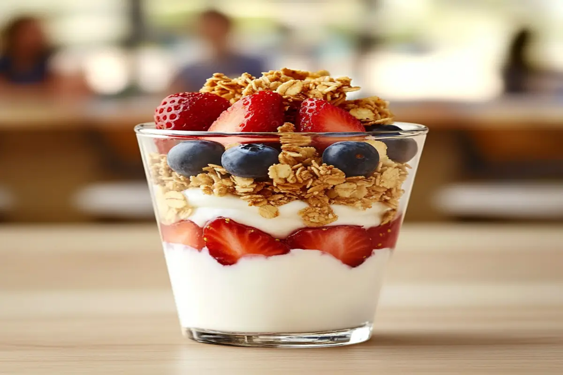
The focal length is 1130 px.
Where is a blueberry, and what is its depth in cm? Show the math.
Pixel: (194, 156)
Edges: (168, 162), (224, 149)
Apparent span = √((224 − 168)² + (162 − 149)²) = 57 px
Real span ≈ 1.8 cm
Depth = focal length × real span / apparent span = 1130 × 1.8 / 57 = 35.7 cm
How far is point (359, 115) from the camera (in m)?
0.37
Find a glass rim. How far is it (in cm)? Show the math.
Pixel: (184, 133)
Edges: (137, 133), (427, 131)
Apparent span = √((427 − 137)² + (133 − 131)²) = 290 px
Real span ≈ 9.2 cm
Depth = focal length × real span / apparent span = 1130 × 9.2 / 290 = 35.8 cm
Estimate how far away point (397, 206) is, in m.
0.37
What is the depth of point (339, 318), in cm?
36.3
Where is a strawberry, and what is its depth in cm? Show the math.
Pixel: (239, 241)
Edges: (203, 236), (289, 249)
Apparent span = √((289 − 203)² + (249 − 236)²) = 87 px
Real span ≈ 2.7 cm
Depth = focal length × real span / apparent span = 1130 × 2.7 / 87 = 35.1 cm
